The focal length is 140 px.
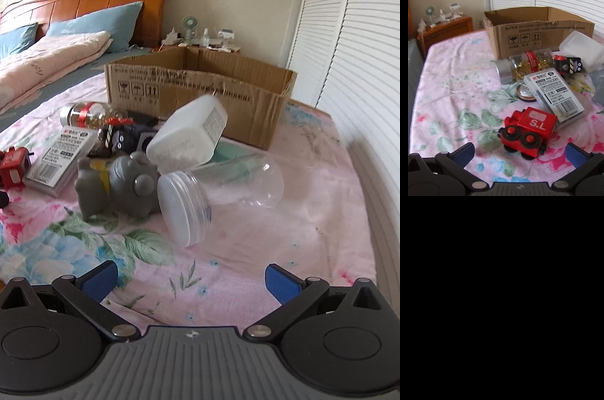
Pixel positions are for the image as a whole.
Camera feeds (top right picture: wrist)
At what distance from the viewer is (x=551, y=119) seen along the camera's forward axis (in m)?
0.141

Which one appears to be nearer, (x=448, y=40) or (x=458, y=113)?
(x=458, y=113)

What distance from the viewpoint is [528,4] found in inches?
32.44

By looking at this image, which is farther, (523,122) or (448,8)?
(448,8)

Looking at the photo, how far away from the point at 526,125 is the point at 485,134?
5.8 cm

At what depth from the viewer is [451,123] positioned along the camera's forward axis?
0.608 ft

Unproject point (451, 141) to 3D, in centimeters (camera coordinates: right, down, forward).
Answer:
(-7.1, 5.4, 16.5)

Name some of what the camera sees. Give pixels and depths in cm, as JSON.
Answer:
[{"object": "floral cloth", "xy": [451, 90], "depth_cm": 23.6}, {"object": "red toy train", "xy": [528, 128], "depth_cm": 13.5}]

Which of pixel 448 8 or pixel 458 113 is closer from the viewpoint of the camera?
pixel 458 113

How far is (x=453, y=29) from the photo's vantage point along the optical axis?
100.0 centimetres

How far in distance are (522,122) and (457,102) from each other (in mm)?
120

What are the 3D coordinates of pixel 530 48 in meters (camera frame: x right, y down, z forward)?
(0.049, -0.106, 0.280)

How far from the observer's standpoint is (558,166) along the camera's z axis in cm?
12.8

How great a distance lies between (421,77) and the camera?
28.6 cm

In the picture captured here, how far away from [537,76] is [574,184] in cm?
16.0

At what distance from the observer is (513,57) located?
208mm

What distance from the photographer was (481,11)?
4.505 ft

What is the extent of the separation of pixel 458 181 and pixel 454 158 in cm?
4.1
